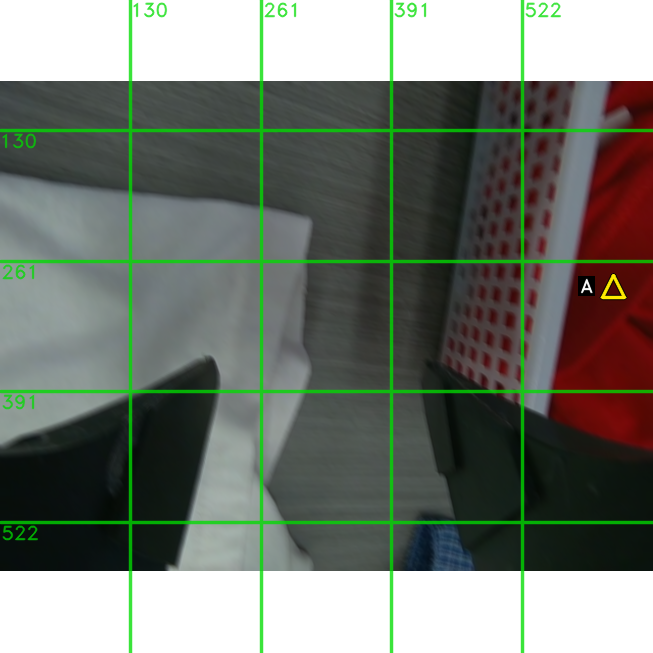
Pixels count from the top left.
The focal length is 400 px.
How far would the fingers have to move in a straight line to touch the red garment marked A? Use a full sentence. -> Distance from the claw tips to the red garment marked A is estimated at 11.9cm.
